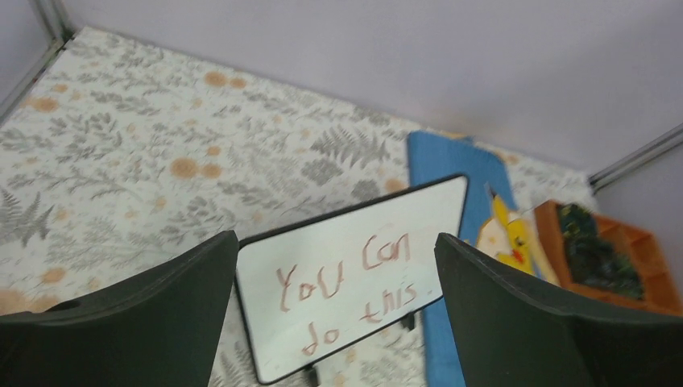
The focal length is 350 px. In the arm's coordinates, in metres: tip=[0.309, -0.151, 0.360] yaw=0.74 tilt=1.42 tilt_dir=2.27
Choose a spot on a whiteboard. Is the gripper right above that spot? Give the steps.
Whiteboard: at (337, 276)
Spot straight below the gripper: (268, 338)
Offset right in the picture ≈ 0.064 m
Offset up in the picture ≈ 0.063 m
Picture right, in the arm's axes = (cos(yaw), sin(yaw)) = (cos(0.74), sin(0.74)) = (0.738, 0.674)
Picture up, in the arm's axes = (-sin(yaw), cos(yaw)) = (-0.674, 0.738)
Move = offset right × picture right + offset up × picture up = 0.064 × (0.738, 0.674) + 0.063 × (-0.674, 0.738) = (0.005, 0.090) m
Target = tip + move = (0.309, -0.151) + (0.005, 0.090) = (0.314, -0.061) m
Length of the move = √(0.005² + 0.090²) = 0.090 m
Lined up (within 0.02 m)? 0.090 ≥ 0.02, so no
